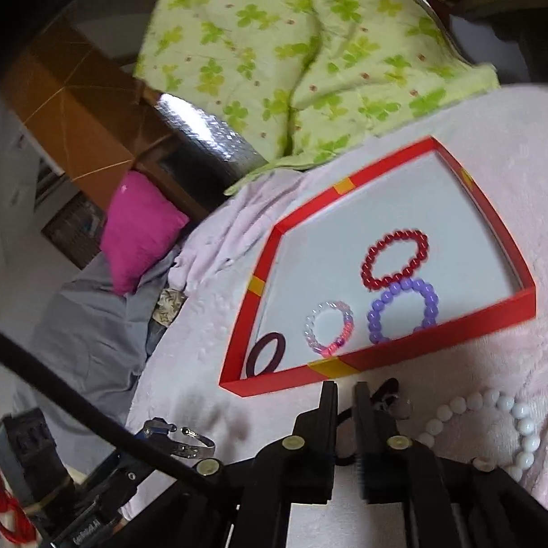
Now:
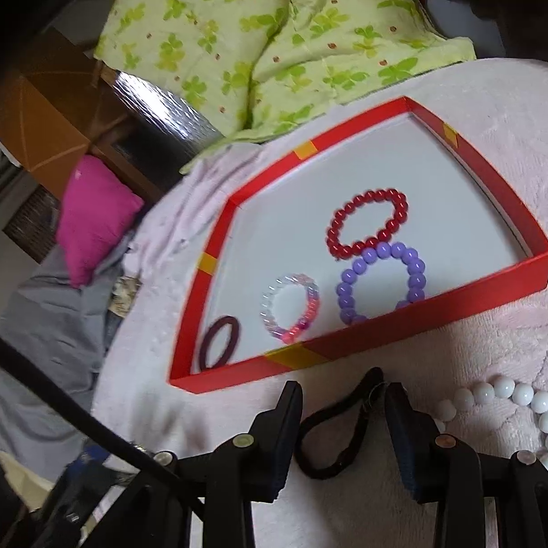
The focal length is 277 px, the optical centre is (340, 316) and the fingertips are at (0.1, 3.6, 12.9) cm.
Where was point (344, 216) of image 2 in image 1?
[376, 253]
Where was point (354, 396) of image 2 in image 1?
[371, 400]
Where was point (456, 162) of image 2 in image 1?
[471, 203]
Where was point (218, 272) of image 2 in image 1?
[265, 293]
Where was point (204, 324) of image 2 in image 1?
[253, 338]
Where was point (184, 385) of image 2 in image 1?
[232, 388]
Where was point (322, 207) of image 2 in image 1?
[356, 241]
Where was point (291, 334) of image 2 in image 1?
[329, 350]
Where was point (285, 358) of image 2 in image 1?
[324, 368]
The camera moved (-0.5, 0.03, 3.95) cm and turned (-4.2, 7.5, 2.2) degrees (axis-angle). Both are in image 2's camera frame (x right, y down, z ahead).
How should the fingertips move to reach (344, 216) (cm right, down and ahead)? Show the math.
In image 1: (376, 253)
Lens distortion: too large to triangulate
Depth ≈ 20.2 cm
Right of the camera ≈ 0.3 cm
Down from the camera ≈ -7.6 cm
From the fingertips = (right, down, depth) - fingertips = (0.3, -7.6, 20.2) - (0.1, 3.6, 12.9) = (0.2, -11.2, 7.3) cm
Between the fingers? no
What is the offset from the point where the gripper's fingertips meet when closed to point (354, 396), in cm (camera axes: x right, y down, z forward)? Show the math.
In image 1: (371, 400)
Lens distortion: too large to triangulate
Depth ≈ 13.6 cm
Right of the camera = (x - centre x) × depth / focal length = (354 - 340) × 13.6 / 277 = 0.7 cm
Down from the camera = (y - centre y) × depth / focal length = (396 - 316) × 13.6 / 277 = 3.9 cm
From the fingertips = (right, down, depth) - fingertips = (0.7, 3.9, 13.6) - (0.1, 3.6, 12.9) = (0.6, 0.3, 0.7) cm
Between the fingers? maybe
